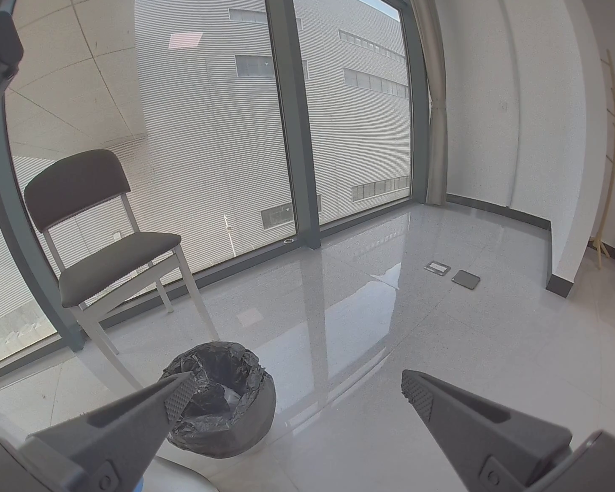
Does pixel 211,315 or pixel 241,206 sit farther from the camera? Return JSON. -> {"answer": "pixel 241,206"}
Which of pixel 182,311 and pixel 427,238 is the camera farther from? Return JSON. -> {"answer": "pixel 427,238"}
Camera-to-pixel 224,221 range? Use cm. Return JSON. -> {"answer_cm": 117.6}
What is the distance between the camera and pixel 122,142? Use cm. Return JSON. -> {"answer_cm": 75.7}
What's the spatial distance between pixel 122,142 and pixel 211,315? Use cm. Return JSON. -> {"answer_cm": 91.3}
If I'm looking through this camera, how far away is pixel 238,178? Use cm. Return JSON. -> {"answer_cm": 116.0}
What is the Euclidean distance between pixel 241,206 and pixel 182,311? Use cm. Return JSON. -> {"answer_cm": 65.1}
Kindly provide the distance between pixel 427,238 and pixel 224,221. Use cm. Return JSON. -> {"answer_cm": 132.6}
